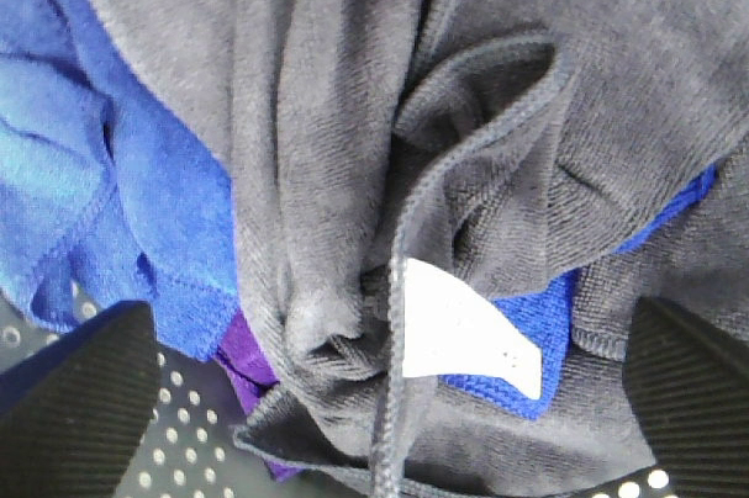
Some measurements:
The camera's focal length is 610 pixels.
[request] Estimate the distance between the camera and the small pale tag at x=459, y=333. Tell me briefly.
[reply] Roughly 13.9cm from the viewpoint.
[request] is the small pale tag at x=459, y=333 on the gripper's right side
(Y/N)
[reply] Y
